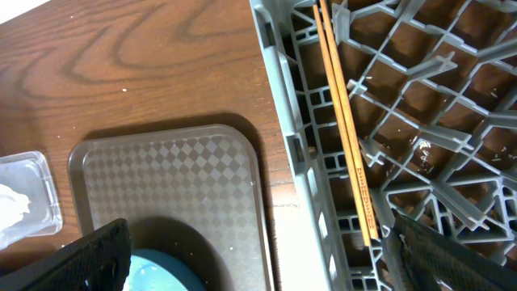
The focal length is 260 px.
the grey rack @ [478, 221] left/right of gripper:
right
end effector approach distance the grey rack @ [478, 221] (cm):
6.0
